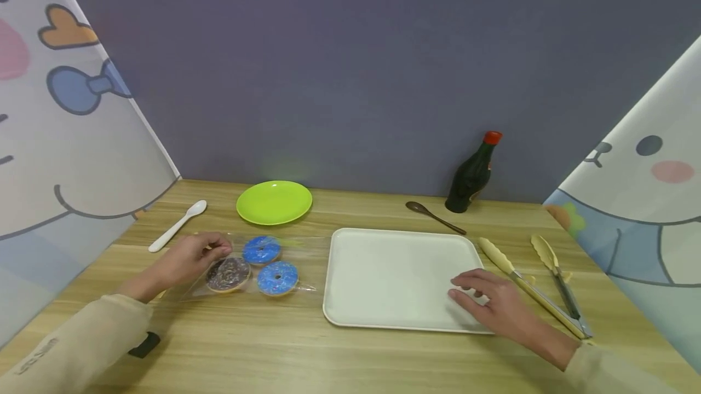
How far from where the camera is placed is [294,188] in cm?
59.0

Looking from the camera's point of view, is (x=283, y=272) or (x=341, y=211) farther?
(x=341, y=211)

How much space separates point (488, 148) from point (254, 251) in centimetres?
52.8

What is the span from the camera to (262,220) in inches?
21.48

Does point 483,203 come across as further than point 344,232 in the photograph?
Yes

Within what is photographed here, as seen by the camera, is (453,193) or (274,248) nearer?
(274,248)

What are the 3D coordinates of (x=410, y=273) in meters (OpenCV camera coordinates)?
(0.109, 0.160, 0.468)

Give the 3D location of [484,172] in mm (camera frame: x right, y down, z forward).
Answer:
(294, -61, 552)

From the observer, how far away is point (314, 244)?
0.51 m

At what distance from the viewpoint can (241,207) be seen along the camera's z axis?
0.56 meters

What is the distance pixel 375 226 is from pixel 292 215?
0.19 meters

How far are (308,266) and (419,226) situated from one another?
0.27m

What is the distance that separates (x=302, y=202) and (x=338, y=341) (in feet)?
1.05

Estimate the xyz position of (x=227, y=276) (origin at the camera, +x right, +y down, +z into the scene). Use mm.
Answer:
(-211, 150, 418)

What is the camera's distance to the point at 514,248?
545mm

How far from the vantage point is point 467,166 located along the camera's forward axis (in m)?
0.56

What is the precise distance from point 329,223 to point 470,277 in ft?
0.99

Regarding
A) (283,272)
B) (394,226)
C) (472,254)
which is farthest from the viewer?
(394,226)

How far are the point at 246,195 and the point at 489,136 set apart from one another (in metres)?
0.55

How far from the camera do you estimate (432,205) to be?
646 millimetres

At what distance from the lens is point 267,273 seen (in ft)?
1.39

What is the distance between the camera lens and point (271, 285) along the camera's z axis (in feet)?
1.34

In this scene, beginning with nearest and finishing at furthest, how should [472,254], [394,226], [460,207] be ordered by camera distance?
[472,254], [394,226], [460,207]
